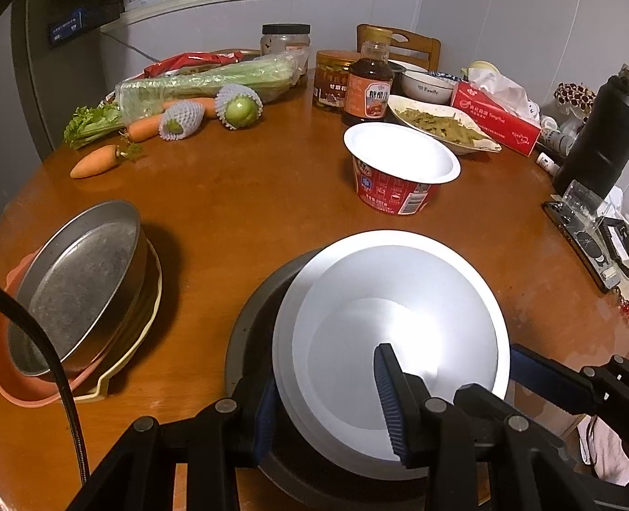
Along the viewing direction, how far away is pixel x=262, y=474?
[a] 0.116 metres
[b] 0.078 metres
[c] 0.053 metres
a
Give an estimate of the distance between pixel x=301, y=142 and pixel x=95, y=247.
[a] 0.257 metres
[b] 0.166 metres
[c] 0.107 metres
[d] 0.069 metres
a
Which is closest to the camera between pixel x=412, y=464 and pixel x=95, y=247?
[a] pixel x=95, y=247
[b] pixel x=412, y=464
b
Work out whether pixel x=301, y=142 or pixel x=419, y=383 is the more distant one.
[a] pixel x=419, y=383
[b] pixel x=301, y=142
b
If I'm looking through this camera, how far away is pixel x=170, y=314?
[a] 0.037 metres
[b] 0.377 metres
[c] 0.080 metres
[d] 0.174 metres
d
What's the camera depth reading for pixel x=115, y=128?
[a] 0.504 metres
[b] 0.339 metres
b
